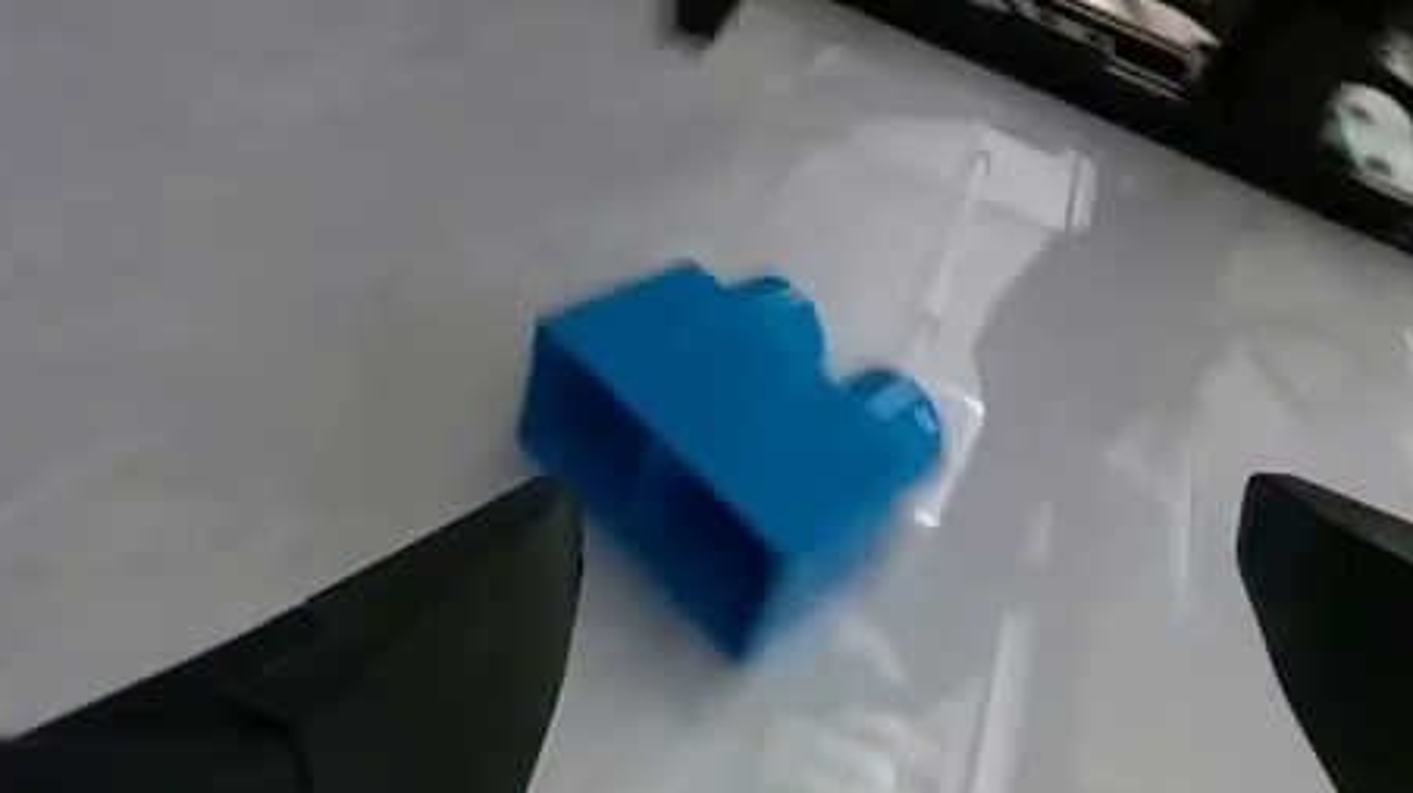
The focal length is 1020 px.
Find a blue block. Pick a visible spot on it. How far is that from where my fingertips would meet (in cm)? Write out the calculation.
Where the fingertips would meet: at (908, 542), depth ~ 10.9 cm
Blue block: at (734, 459), depth ~ 17.3 cm
Ahead = object depth - fingertip depth = 17.3 - 10.9 = 6.4 cm
Right of the fingertips ~ -2.3 cm
Down from the fingertips ~ -0.3 cm
Distance = sqrt(ahead**2 + right**2 + down**2) = sqrt(6.4**2 + (-2.3)**2 + (-0.3)**2) = 6.8 cm
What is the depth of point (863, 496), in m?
0.175
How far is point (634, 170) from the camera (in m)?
0.291
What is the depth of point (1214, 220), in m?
0.368
